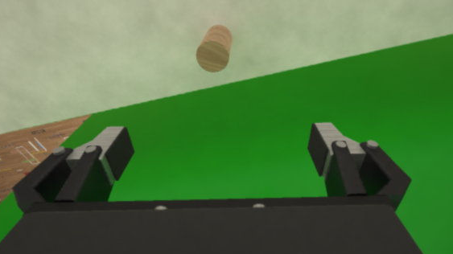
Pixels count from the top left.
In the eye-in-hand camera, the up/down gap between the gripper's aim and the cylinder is 2.0 cm up.
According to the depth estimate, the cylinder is 21.9 cm from the camera.
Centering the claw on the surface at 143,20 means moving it 10.2 cm left and 3.5 cm up.
